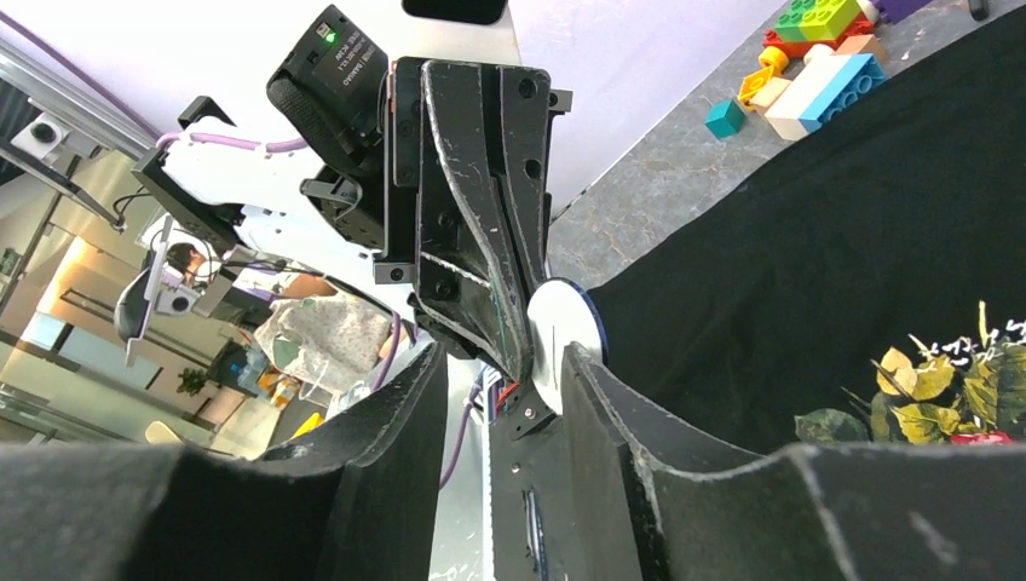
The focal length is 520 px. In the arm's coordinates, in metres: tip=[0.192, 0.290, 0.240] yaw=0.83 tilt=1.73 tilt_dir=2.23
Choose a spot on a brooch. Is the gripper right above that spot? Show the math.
Brooch: pixel (564, 329)
Going straight down, the gripper lands: below the picture
Gap right in the picture ~ 0.013 m
Gap up in the picture ~ 0.008 m
Picture right, in the arm's axes = (cos(yaw), sin(yaw)) = (cos(0.83), sin(0.83)) = (0.675, 0.738)
Picture up, in the arm's axes = (-sin(yaw), cos(yaw)) = (-0.738, 0.675)
Move = gap right * picture right + gap up * picture up = 0.013 * (0.675, 0.738) + 0.008 * (-0.738, 0.675) = (0.003, 0.015) m
Target = tip + move = (0.192, 0.290) + (0.003, 0.015) = (0.195, 0.305) m
Distance to move = sqrt(0.003**2 + 0.015**2) = 0.015 m
Lined up (within 0.02 m)? 0.015 < 0.02, so yes
